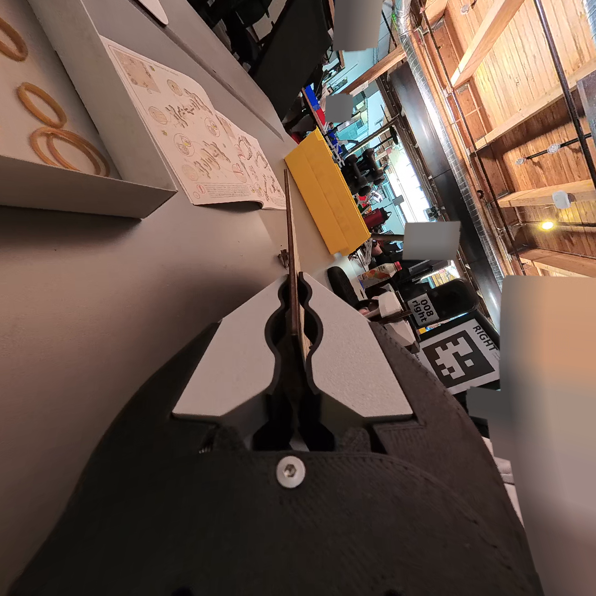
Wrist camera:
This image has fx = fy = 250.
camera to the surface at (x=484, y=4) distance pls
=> Approximately 3.639 m
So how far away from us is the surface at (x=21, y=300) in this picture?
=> Approximately 0.094 m
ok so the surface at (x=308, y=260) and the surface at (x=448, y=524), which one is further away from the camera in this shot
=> The surface at (x=308, y=260)
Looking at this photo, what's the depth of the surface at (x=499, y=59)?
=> Approximately 3.866 m
